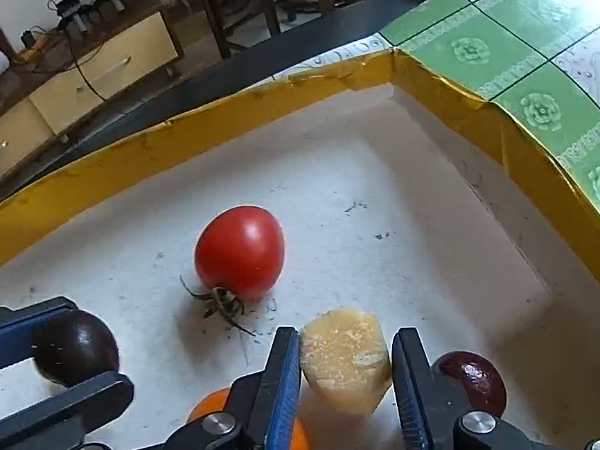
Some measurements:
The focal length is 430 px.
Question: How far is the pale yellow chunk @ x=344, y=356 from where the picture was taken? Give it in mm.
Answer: 114 millimeters, roughly.

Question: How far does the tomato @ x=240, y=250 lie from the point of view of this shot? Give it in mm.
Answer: It's 135 millimeters away.

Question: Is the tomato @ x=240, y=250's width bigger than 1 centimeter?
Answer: yes

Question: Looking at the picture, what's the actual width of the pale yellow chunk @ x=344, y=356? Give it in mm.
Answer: Close to 24 millimeters.

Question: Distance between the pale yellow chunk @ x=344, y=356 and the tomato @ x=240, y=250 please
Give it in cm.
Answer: It comes to 4.9 centimeters.

